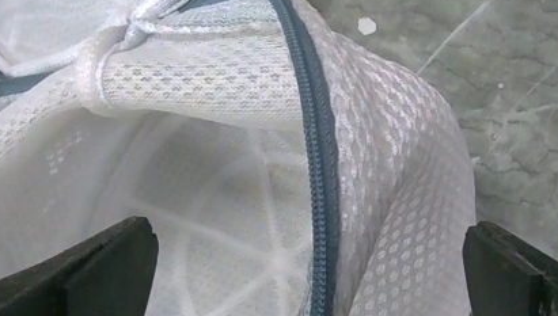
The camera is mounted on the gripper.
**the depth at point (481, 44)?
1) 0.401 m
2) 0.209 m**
2)

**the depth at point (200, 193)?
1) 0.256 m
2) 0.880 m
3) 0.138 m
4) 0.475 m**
1)

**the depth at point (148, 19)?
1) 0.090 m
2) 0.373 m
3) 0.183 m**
3)

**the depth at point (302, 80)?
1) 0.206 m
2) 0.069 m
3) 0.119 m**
3)

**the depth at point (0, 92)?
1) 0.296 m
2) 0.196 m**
2)

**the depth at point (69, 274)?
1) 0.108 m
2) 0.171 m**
1)

